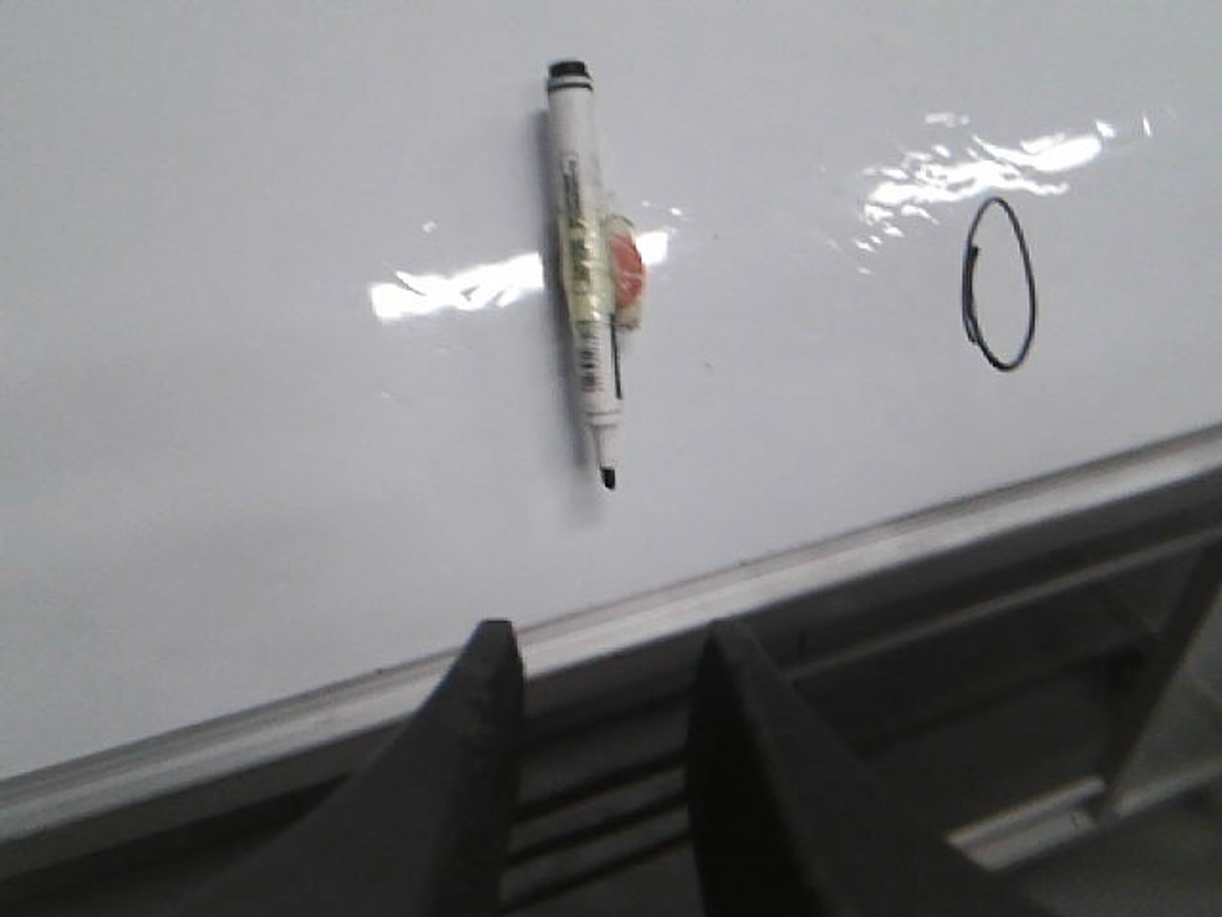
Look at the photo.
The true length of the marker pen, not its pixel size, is 138 mm.
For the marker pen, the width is 16 mm.
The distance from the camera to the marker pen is 296 mm.
